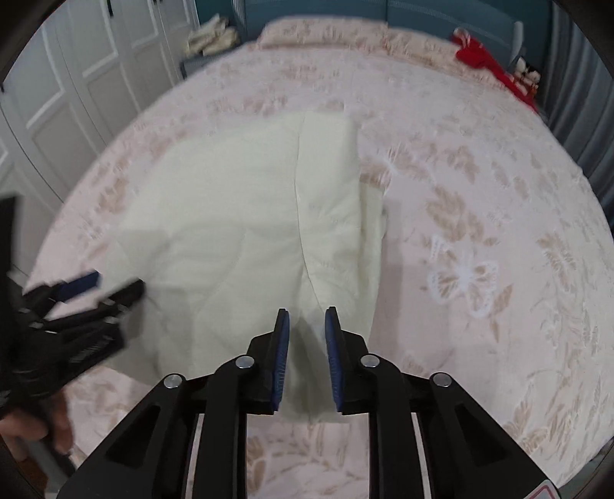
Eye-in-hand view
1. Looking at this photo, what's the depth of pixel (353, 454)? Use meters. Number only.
0.164
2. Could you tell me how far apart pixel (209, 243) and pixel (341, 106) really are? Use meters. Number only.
0.469
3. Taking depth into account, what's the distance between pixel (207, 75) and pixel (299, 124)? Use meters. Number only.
0.877
